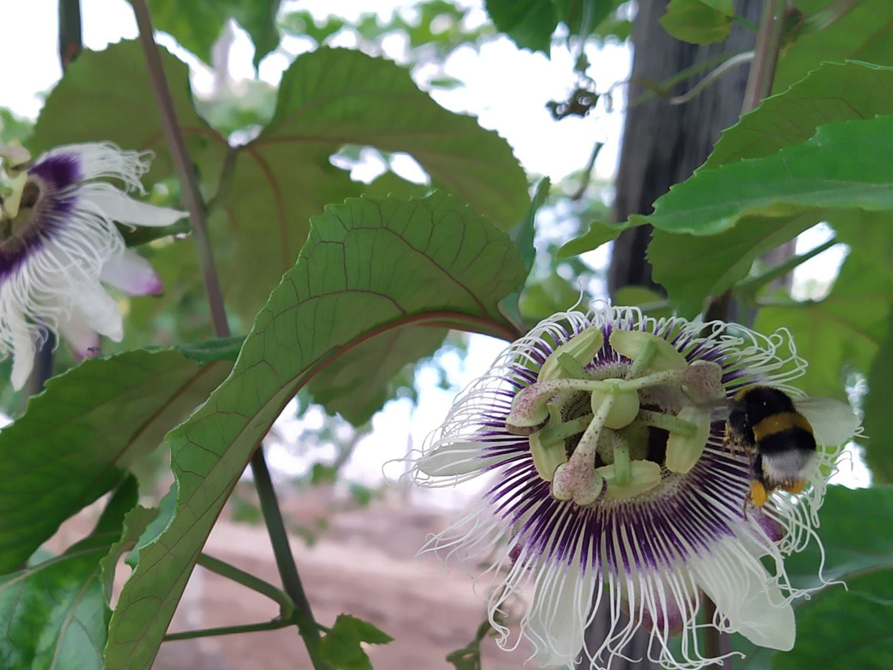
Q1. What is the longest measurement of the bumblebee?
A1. 2 cm

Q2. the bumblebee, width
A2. 1 cm

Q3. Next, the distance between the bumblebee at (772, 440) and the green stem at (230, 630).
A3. 11 cm

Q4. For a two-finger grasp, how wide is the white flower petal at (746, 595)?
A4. 1 cm

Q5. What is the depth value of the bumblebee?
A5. 23 cm

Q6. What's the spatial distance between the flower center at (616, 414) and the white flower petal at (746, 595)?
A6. 4 cm

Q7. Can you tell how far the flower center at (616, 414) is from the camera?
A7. 23 cm

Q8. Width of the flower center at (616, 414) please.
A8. 4 cm

